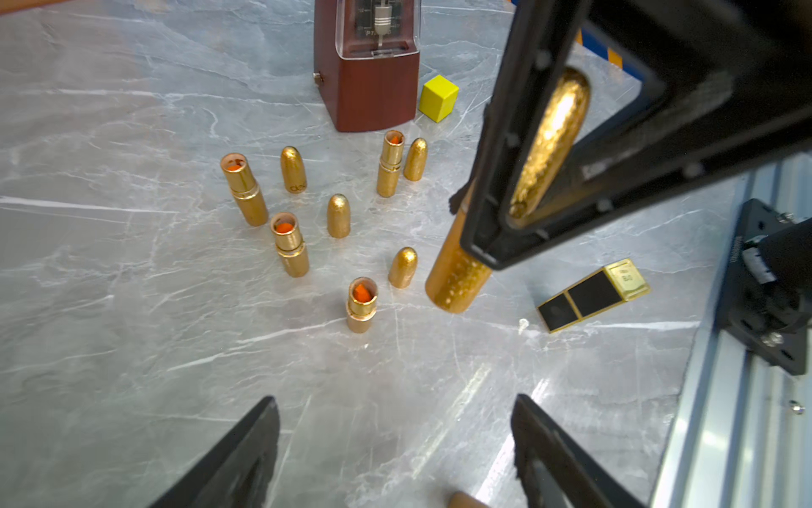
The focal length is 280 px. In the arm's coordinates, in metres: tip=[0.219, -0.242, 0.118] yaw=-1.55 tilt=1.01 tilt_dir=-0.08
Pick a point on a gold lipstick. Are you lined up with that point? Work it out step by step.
Gold lipstick: pixel (459, 277)
Spot straight below the gripper: (371, 419)
Error right in the picture ≈ 0.016 m
Error up in the picture ≈ 0.035 m
Picture right, in the arm's axes = (cos(yaw), sin(yaw)) = (cos(-1.55), sin(-1.55)) = (0.021, -1.000)
Picture up, in the arm's axes = (-sin(yaw), cos(yaw)) = (1.000, 0.021)
Move = error right * picture right + error up * picture up = 0.016 * (0.021, -1.000) + 0.035 * (1.000, 0.021) = (0.035, -0.015) m
Target = tip + move = (0.219, -0.242) + (0.035, -0.015) = (0.254, -0.257) m
Length of the move = sqrt(0.035^2 + (-0.015)^2) = 0.038 m
Lined up (within 0.02 m)? 0.038 >= 0.02, so no
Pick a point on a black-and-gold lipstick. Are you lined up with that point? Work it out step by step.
Black-and-gold lipstick: pixel (593, 293)
Spot straight below the gripper: (371, 419)
Error right in the picture ≈ 0.138 m
Error up in the picture ≈ 0.067 m
Picture right, in the arm's axes = (cos(yaw), sin(yaw)) = (cos(-1.55), sin(-1.55)) = (0.021, -1.000)
Picture up, in the arm's axes = (-sin(yaw), cos(yaw)) = (1.000, 0.021)
Move = error right * picture right + error up * picture up = 0.138 * (0.021, -1.000) + 0.067 * (1.000, 0.021) = (0.070, -0.137) m
Target = tip + move = (0.219, -0.242) + (0.070, -0.137) = (0.289, -0.379) m
Length of the move = sqrt(0.070^2 + (-0.137)^2) = 0.154 m
Lined up (within 0.02 m)? 0.154 >= 0.02, so no
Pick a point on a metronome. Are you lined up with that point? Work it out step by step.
Metronome: pixel (373, 88)
Spot straight below the gripper: (371, 419)
Error right in the picture ≈ -0.014 m
Error up in the picture ≈ 0.255 m
Picture right, in the arm's axes = (cos(yaw), sin(yaw)) = (cos(-1.55), sin(-1.55)) = (0.021, -1.000)
Picture up, in the arm's axes = (-sin(yaw), cos(yaw)) = (1.000, 0.021)
Move = error right * picture right + error up * picture up = -0.014 * (0.021, -1.000) + 0.255 * (1.000, 0.021) = (0.255, 0.019) m
Target = tip + move = (0.219, -0.242) + (0.255, 0.019) = (0.474, -0.223) m
Length of the move = sqrt(0.255^2 + 0.019^2) = 0.256 m
Lined up (within 0.02 m)? 0.256 >= 0.02, so no
